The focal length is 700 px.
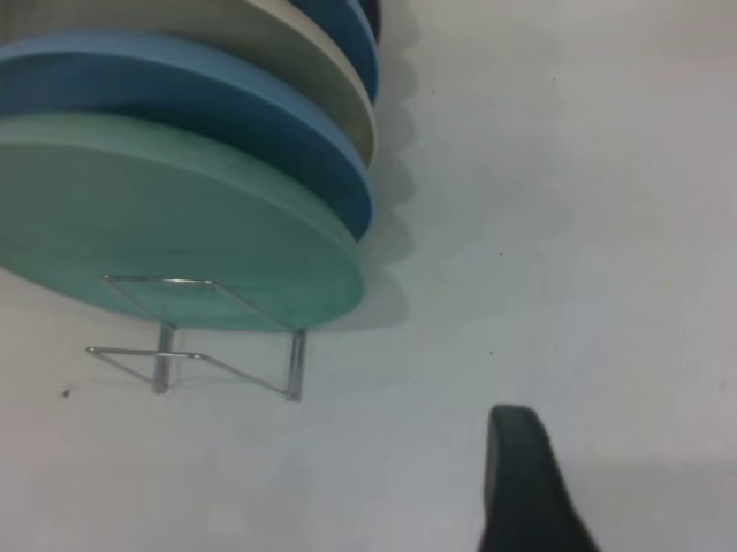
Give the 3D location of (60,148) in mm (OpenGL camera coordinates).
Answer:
(-108, 48, -253)

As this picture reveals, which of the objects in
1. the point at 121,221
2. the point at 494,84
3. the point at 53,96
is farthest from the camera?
the point at 494,84

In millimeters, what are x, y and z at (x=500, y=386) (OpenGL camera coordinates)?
(76, -59, -390)

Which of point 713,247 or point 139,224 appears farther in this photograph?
point 713,247

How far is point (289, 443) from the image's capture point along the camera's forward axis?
0.401 m

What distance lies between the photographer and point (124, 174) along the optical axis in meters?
0.264

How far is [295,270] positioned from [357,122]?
0.080m

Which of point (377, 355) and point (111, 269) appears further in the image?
point (377, 355)

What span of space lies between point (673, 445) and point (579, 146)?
7.10 inches

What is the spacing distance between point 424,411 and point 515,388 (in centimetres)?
5.2

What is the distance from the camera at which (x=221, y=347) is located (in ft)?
1.403

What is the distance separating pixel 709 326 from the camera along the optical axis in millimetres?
380

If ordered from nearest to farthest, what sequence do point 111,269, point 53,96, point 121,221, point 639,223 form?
point 53,96 → point 121,221 → point 111,269 → point 639,223

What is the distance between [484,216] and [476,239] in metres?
0.016

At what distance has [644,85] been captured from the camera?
1.417 feet

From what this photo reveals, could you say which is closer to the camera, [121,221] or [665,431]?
[121,221]

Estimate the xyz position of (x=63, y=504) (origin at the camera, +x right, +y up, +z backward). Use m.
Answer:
(-0.175, -0.131, -0.414)

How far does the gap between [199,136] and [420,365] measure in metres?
0.194

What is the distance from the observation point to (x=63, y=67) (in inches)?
10.31

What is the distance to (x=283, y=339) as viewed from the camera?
0.422m

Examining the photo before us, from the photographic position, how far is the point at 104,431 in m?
0.424

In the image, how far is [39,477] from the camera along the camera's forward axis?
422mm

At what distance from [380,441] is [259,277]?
0.118 m
